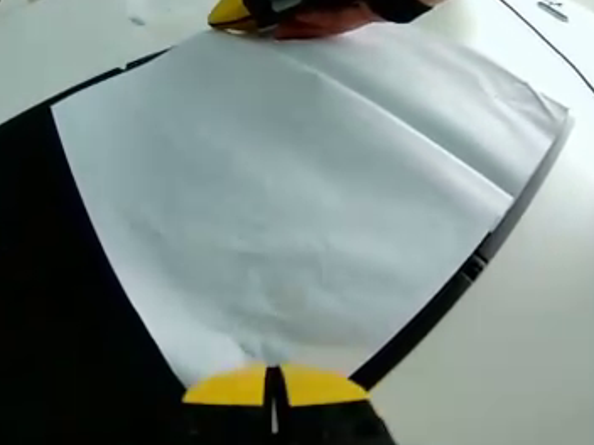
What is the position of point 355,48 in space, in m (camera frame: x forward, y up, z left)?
(0.281, 0.151, -0.053)

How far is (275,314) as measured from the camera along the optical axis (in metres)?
0.137

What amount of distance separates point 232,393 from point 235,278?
0.065m

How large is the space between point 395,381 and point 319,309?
0.042m

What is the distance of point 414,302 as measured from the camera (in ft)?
0.463

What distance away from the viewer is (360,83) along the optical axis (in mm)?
239

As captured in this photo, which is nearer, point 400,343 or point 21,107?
point 400,343

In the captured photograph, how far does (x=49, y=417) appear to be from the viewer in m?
0.100

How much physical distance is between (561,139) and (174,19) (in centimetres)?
43.3

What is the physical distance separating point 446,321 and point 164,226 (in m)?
0.135

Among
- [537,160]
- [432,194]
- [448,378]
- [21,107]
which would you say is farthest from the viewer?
[21,107]

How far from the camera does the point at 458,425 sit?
0.110m

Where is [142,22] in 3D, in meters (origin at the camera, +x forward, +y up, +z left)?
(0.363, 0.249, 0.189)

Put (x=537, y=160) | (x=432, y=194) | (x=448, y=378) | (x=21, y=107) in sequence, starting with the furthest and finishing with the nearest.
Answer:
(x=21, y=107), (x=537, y=160), (x=432, y=194), (x=448, y=378)

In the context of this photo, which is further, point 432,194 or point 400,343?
point 432,194

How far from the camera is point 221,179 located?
18.2 cm

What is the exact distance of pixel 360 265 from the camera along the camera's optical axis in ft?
0.498

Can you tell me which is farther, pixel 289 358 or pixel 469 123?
pixel 469 123

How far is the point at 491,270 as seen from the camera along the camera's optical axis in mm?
155

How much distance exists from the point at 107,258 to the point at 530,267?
0.693ft

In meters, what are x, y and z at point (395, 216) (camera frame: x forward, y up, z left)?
(0.168, 0.003, -0.048)

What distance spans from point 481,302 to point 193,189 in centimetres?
15.2

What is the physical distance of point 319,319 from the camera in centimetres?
13.6
